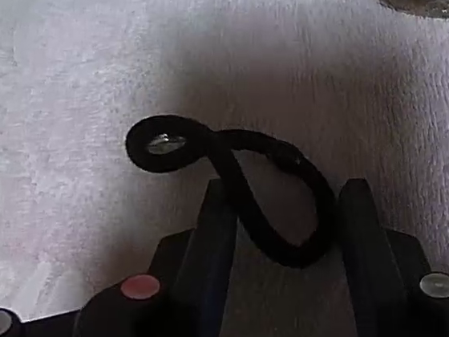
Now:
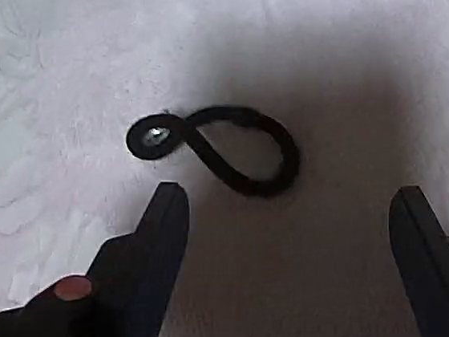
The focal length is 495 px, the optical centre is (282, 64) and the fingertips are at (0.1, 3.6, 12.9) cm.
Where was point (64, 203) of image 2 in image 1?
[29, 246]
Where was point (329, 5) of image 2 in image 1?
[389, 27]
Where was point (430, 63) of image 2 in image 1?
out of view
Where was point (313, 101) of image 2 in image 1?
[362, 148]
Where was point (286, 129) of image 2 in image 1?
[326, 181]
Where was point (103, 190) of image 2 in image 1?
[79, 234]
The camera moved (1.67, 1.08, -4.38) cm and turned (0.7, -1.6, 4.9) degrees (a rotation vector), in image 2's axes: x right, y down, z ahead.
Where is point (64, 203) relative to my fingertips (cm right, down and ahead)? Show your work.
In image 1: (29, 246)
Lens distortion: too large to triangulate
Estimated depth ≈ 18.9 cm
Right of the camera ≈ -9.2 cm
Down from the camera ≈ 5.9 cm
Offset = (right, down, depth) − fingertips = (-9.2, 5.9, 18.9) − (0.1, 3.6, 12.9) = (-9.3, 2.3, 6.0) cm
Between the fingers? no
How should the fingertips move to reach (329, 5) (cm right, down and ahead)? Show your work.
In image 1: (389, 27)
Lens distortion: small
With the camera's turn undone = (389, 27) rotated by (-0.7, 1.6, -4.9) degrees = (400, 23)
Parallax in x = 400 − 329 = 71 px
Pixels from centre = 400 − 282 = 118 px
Depth = (focal length × move right − pixels from centre × move ahead) / parallax = (495 × 1.67 − 118 × (-4.38)) / 71 = (826.65 − (-516.84)) / 71 = 1343.49 / 71 = 18.9 cm
Right of the camera = (x − centre x) × depth / focal length = (329 − 282) × 18.9 / 495 = 1.8 cm
Down from the camera = (y − centre y) × depth / focal length = (5 − 64) × 18.9 / 495 = -2.3 cm
Offset = (right, down, depth) − fingertips = (1.8, -2.3, 18.9) − (0.1, 3.6, 12.9) = (1.7, -5.9, 6.0) cm
Between the fingers? no
